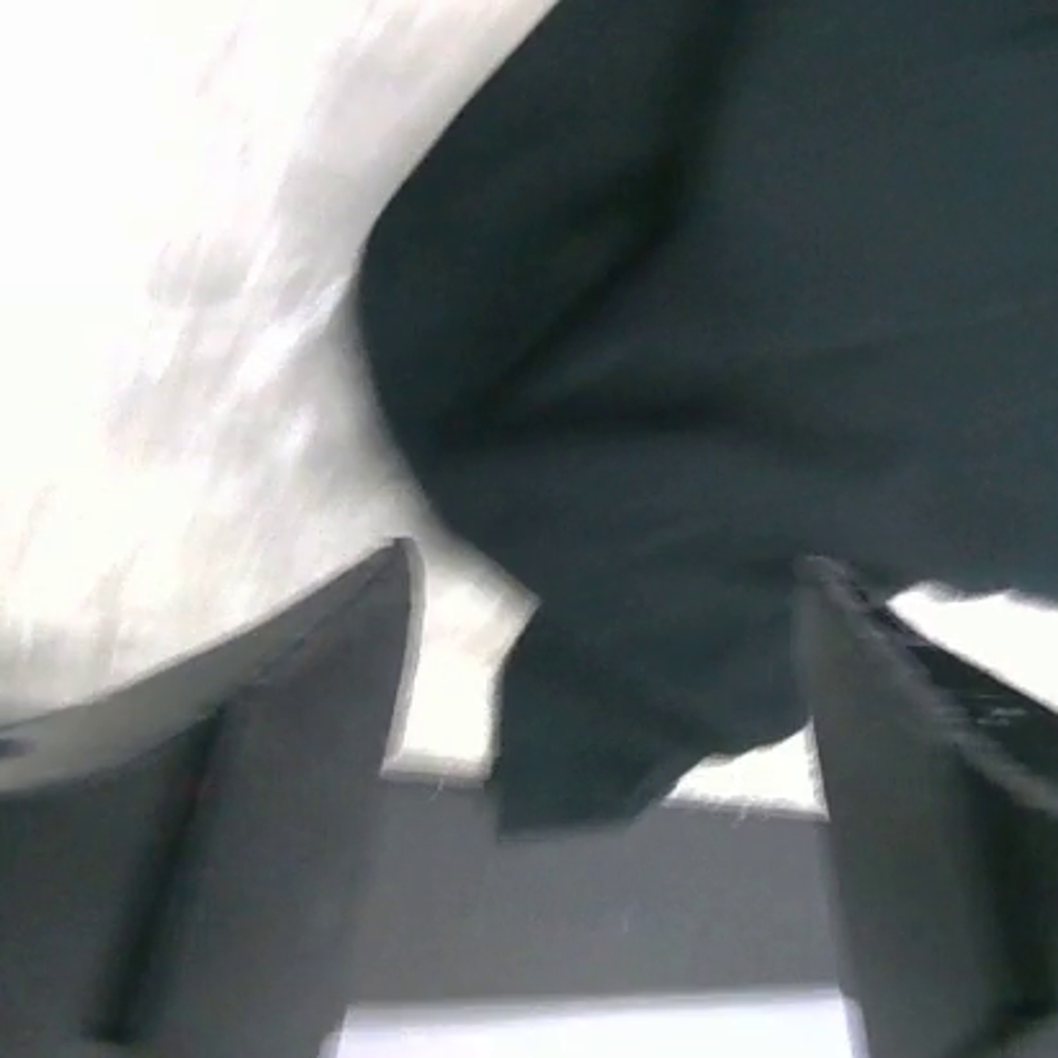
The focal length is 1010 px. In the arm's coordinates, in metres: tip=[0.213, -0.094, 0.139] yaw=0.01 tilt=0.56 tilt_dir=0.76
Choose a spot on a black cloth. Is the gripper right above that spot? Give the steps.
Black cloth: pixel (971, 214)
Where the gripper would land: (407, 290)
Error right in the picture ≈ 0.166 m
Error up in the picture ≈ 0.005 m
Picture right, in the arm's axes = (cos(yaw), sin(yaw)) = (cos(0.01), sin(0.01)) = (1.000, 0.010)
Picture up, in the arm's axes = (-sin(yaw), cos(yaw)) = (-0.010, 1.000)
Move = error right · picture right + error up · picture up = 0.166 · (1.000, 0.010) + 0.005 · (-0.010, 1.000) = (0.166, 0.007) m
New position = tip + move = (0.213, -0.094) + (0.166, 0.007) = (0.379, -0.087) m
Distance to move = √(0.166² + 0.007²) = 0.166 m
Lined up (within 0.02 m)? 0.166 ≥ 0.02, so no
